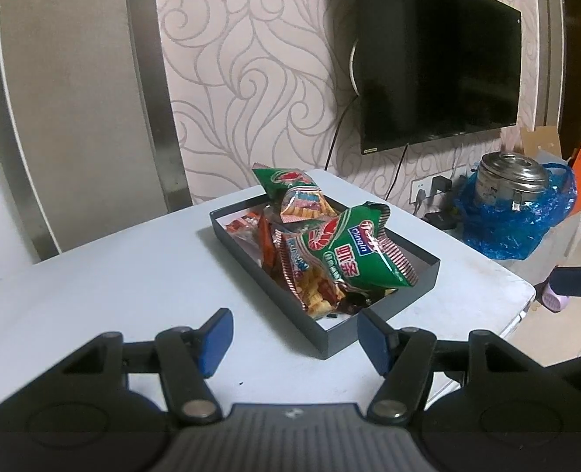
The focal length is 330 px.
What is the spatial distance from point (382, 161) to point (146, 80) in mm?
701

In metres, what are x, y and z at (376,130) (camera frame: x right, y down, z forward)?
(0.222, -0.274, 0.791)

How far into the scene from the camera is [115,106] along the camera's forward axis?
52.4cm

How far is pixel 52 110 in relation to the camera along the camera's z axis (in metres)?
0.462

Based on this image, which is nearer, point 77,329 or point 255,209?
point 77,329

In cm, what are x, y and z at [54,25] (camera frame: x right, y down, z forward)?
(-44.0, -39.3, 38.5)

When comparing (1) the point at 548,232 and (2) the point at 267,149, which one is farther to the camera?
(1) the point at 548,232

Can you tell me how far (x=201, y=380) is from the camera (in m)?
0.072

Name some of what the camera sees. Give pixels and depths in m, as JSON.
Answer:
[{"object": "blue plastic bag", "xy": [513, 211], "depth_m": 0.854}, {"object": "black TV", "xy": [439, 63], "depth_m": 0.783}, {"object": "white table", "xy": [115, 282], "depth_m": 0.425}, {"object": "dark grey shallow box", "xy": [268, 299], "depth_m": 0.378}, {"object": "green shrimp-chip bag", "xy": [356, 252], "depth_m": 0.307}]

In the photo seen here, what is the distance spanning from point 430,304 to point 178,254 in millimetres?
359

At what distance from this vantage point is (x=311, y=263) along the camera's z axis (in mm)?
332

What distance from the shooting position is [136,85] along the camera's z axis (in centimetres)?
52.5

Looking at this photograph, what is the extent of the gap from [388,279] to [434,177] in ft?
3.075

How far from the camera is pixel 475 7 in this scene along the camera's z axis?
2.438 feet

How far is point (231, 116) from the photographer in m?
0.695

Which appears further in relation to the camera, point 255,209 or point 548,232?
point 548,232

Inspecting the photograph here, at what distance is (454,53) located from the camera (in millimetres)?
790

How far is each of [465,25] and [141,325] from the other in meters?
1.138
